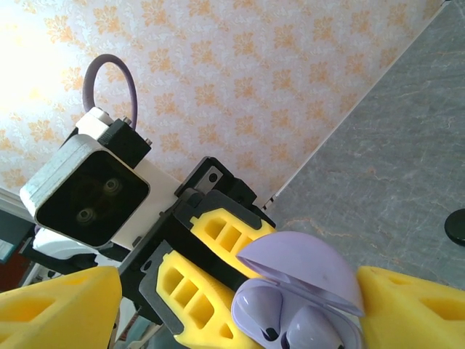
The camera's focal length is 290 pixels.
[request] Camera-frame coordinates of the lilac earbud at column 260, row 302 (x right, y down, z forward), in inches?
[reply] (0.3, 1.7, 3.8)
[request] Give three numbers, x, y, z, in inches: the position of the lid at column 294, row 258 relative to the camera, with axes x right, y down, z forward.
[reply] (0.8, 1.1, 3.7)
